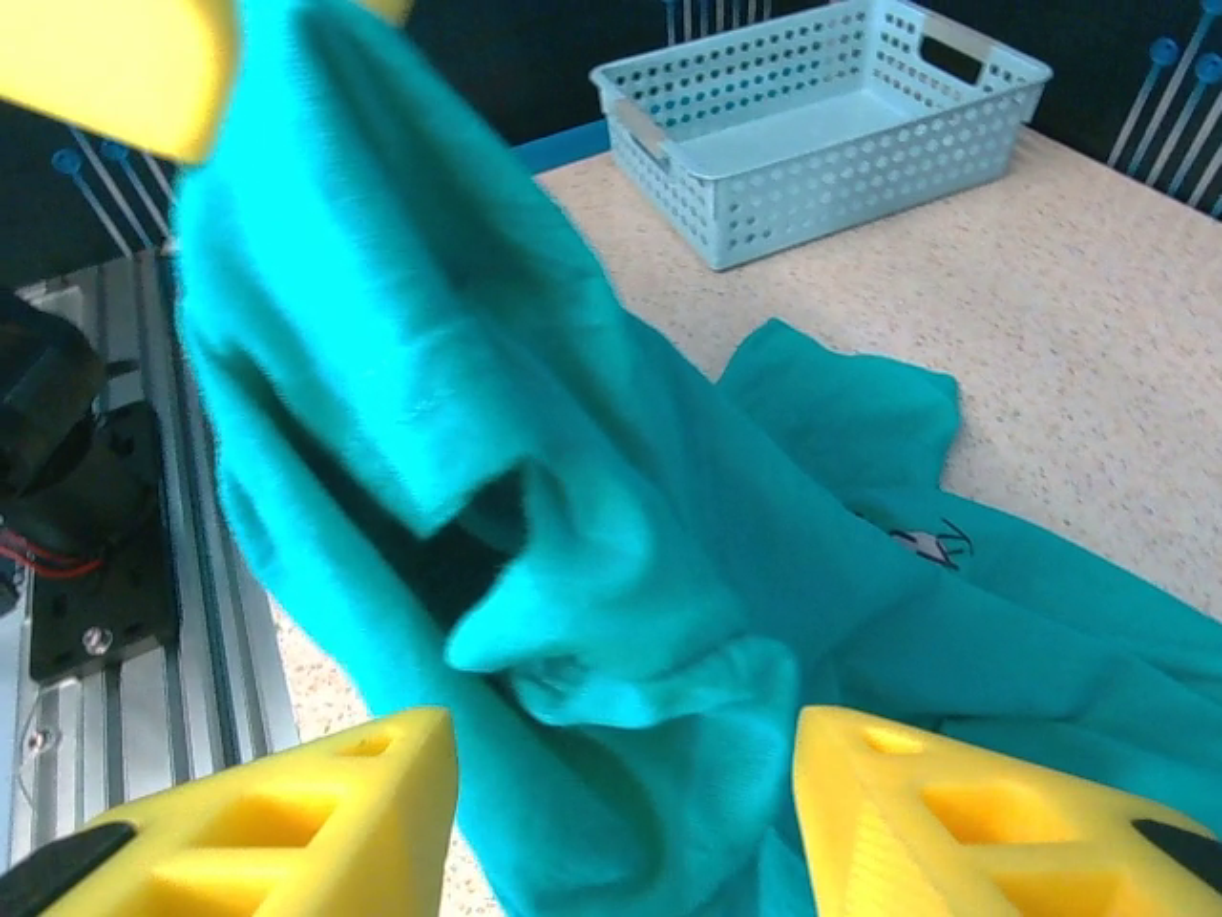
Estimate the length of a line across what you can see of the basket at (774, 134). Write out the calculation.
Actual span: about 31.7 cm
Edge pixels: (631, 176), (1039, 61)
Apparent span = sqrt((1039 - 631)^2 + (176 - 61)^2) = 424 px
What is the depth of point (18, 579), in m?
0.42
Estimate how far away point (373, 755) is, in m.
0.08
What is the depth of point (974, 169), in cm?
58.2
